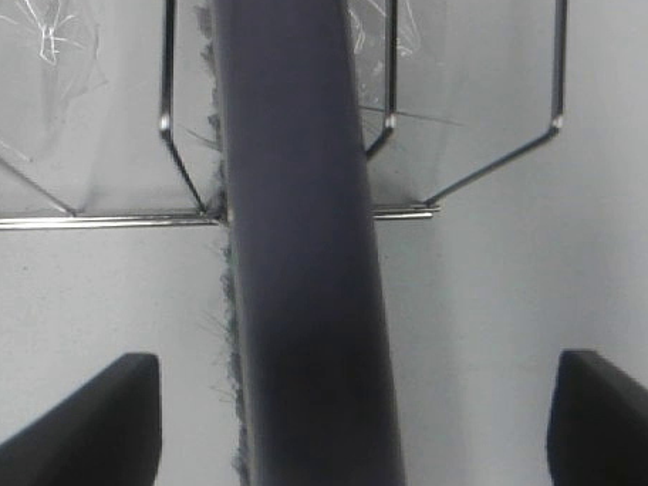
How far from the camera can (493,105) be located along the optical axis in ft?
0.83

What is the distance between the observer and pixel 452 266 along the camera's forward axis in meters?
0.25

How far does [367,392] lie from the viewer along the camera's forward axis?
0.457 feet

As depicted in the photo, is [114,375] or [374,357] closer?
[114,375]

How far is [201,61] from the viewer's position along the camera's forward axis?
24.6cm

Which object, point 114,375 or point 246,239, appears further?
point 246,239

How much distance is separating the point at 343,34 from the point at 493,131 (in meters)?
0.12

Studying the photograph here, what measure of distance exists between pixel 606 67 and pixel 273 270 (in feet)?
0.59

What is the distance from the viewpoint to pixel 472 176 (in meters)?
0.25

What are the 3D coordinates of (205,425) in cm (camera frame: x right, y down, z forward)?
(-3.9, 6.1, 24.2)

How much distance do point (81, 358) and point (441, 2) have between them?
175mm

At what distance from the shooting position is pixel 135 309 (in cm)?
24.1

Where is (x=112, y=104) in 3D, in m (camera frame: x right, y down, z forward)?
(-0.071, -0.047, 0.242)

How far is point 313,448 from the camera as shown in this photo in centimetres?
13.6

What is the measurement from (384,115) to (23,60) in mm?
122

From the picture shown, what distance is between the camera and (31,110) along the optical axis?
23.9cm

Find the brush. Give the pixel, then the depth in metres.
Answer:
(306,328), 0.139 metres

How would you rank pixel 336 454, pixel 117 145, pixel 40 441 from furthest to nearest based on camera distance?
pixel 117 145, pixel 336 454, pixel 40 441
